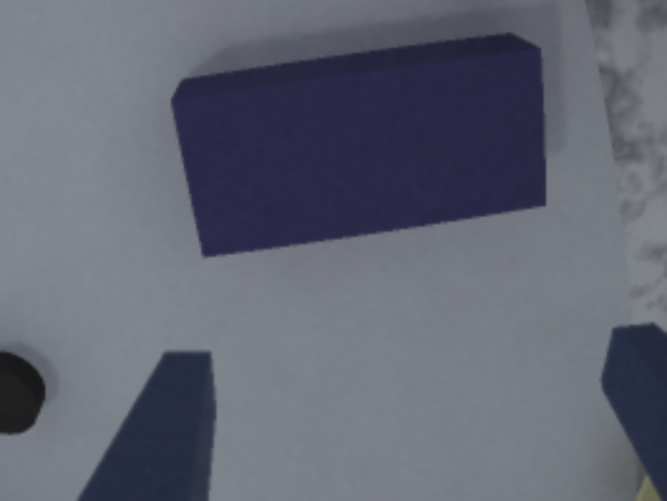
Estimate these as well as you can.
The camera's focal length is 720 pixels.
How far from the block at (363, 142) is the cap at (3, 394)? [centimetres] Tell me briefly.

~14.3 centimetres

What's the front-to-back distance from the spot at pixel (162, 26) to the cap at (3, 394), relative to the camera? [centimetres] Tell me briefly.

Roughly 3.6 centimetres.

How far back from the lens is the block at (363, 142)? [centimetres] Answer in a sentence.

It's about 17.7 centimetres away.

